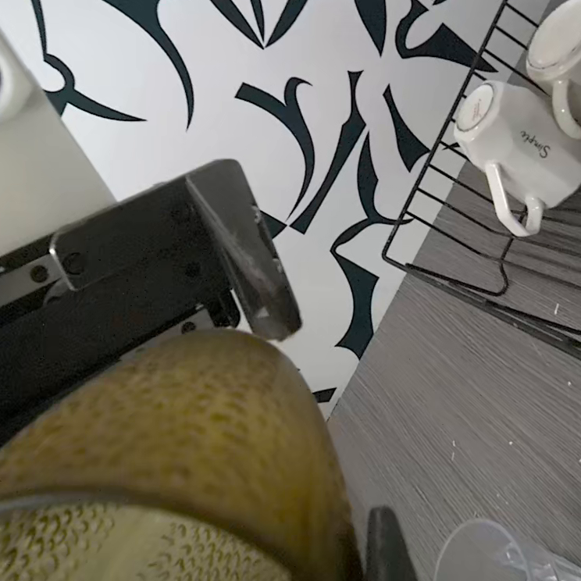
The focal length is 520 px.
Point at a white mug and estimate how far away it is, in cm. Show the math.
Location: (533, 162)
Endpoints: (464, 100), (562, 200)
Size in the image = sqrt((562 - 464)^2 + (200 - 100)^2) = 140 px
Real size ≈ 12.2 cm
Distance = focal length * real size / size in the image = 520 * 12.2 / 140 = 45.3 cm
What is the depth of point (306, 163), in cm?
66.4
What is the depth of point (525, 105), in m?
0.441
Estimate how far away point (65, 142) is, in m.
0.186
